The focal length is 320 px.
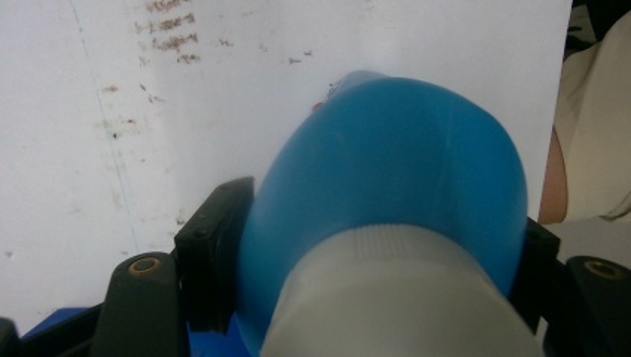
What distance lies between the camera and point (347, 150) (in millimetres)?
71

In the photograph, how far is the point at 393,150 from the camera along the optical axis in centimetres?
7.1

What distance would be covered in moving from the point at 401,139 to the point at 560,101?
287 mm

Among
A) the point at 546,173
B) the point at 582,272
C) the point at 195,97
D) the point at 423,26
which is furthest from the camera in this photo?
the point at 546,173

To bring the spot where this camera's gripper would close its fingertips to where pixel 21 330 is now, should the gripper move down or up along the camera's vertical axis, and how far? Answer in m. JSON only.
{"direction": "down", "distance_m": 0.124}

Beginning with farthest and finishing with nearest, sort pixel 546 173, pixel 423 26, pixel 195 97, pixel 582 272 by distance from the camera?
pixel 546 173
pixel 195 97
pixel 423 26
pixel 582 272

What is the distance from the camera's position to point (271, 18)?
0.189 m

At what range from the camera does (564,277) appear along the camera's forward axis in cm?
7.1

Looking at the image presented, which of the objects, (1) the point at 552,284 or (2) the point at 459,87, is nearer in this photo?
(1) the point at 552,284

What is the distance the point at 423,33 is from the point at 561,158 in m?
0.174

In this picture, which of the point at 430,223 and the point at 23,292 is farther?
the point at 23,292

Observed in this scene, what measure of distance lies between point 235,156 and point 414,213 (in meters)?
0.165

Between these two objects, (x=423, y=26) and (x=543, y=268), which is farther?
(x=423, y=26)

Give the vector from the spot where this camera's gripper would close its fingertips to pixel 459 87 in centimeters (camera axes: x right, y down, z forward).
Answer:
(7.6, -6.3, 8.0)

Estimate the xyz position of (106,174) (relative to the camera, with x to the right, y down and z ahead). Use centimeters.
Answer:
(-14.8, -0.3, 22.7)

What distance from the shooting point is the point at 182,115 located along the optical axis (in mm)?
209

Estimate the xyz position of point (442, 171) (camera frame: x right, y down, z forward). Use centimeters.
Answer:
(2.8, -0.2, 7.2)

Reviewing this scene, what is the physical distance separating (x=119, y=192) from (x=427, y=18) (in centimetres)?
23.3

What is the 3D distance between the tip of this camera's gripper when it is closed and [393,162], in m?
0.045

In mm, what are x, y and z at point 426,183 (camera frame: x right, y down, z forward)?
(24, 1, 71)

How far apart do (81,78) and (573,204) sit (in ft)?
1.265

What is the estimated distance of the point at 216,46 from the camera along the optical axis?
0.195 m

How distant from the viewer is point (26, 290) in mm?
266

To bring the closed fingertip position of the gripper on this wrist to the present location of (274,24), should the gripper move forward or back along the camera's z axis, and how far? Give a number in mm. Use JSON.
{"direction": "forward", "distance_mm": 76}

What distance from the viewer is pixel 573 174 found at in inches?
10.36

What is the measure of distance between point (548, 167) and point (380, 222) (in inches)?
10.48

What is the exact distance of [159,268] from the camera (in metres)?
0.070
